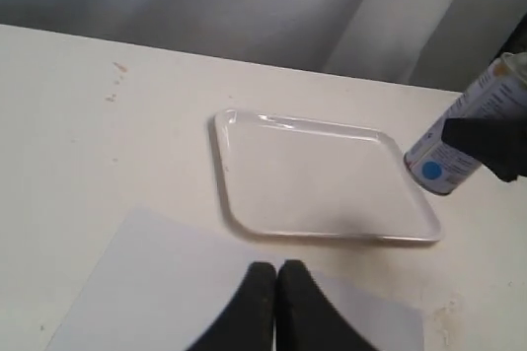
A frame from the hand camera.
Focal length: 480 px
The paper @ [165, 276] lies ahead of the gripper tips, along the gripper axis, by 10 inches.
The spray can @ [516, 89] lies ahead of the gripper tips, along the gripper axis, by 10 inches.
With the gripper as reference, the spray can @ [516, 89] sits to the right.
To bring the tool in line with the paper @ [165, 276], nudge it left.
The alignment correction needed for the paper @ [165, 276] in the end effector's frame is 4 inches left and 6 inches down.
